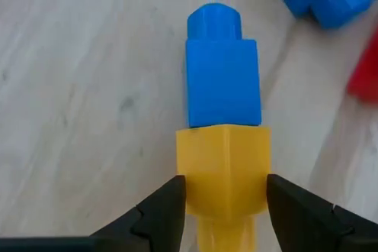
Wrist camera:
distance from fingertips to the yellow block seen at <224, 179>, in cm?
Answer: 1.2 cm.
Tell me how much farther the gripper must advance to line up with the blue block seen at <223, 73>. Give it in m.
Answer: 0.011 m.
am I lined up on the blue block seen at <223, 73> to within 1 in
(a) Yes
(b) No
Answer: b
